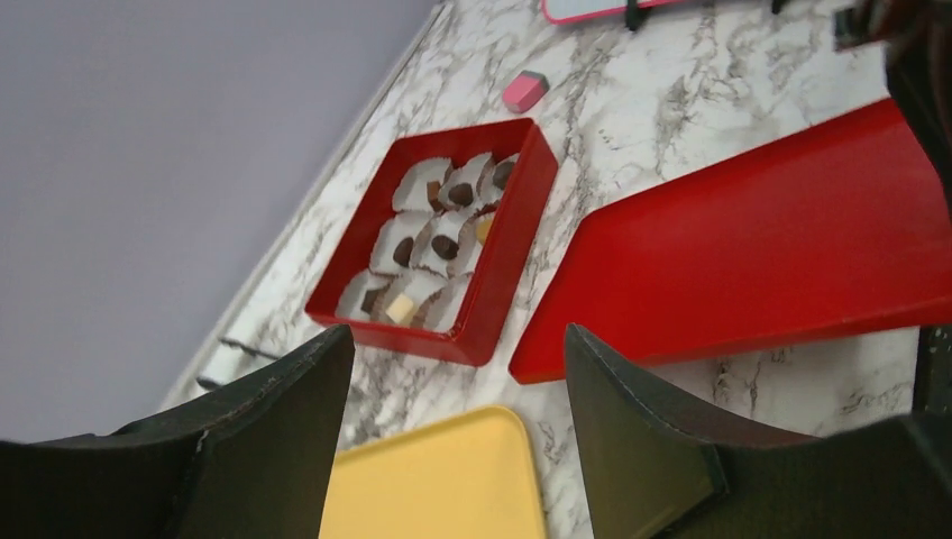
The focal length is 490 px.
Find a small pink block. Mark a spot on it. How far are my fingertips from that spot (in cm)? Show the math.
Where the fingertips would meet: at (456, 336), depth ≈ 14.9 cm
Small pink block: at (527, 89), depth ≈ 59.7 cm
Forward = object depth - fingertip depth = 59.7 - 14.9 = 44.8 cm
Right of the fingertips ≈ 6.5 cm
Down from the fingertips ≈ -24.8 cm
Distance = √(forward² + right² + down²) = √(44.8² + 6.5² + (-24.8)²) = 51.6 cm
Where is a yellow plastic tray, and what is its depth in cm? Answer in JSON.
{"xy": [438, 483], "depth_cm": 39.1}
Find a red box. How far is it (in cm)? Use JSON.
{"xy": [464, 345], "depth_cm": 40.5}
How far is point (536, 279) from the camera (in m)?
0.459
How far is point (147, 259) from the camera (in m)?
0.615
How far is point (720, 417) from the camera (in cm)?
7.9
